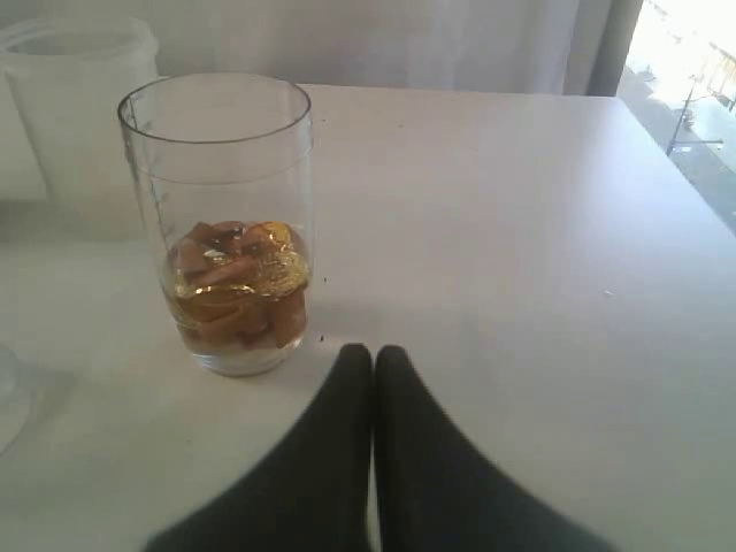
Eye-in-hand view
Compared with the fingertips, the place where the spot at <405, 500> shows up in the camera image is lower.
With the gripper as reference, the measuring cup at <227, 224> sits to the left.
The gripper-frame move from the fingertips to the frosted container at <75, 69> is 18.0 centimeters left, 5.6 centimeters up and 27.6 centimeters forward.
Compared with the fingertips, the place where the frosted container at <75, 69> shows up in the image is higher.
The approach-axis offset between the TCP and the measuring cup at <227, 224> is 15.2 centimeters.
